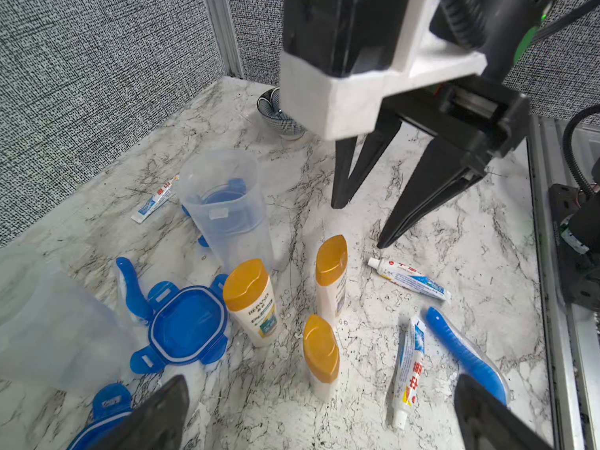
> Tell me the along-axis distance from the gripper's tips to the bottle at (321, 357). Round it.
The bottle at (321, 357) is 6 centimeters ahead.
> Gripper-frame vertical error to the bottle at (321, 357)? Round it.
You'd move 6 centimeters down.
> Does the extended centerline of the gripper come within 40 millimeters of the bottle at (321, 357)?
Nope.
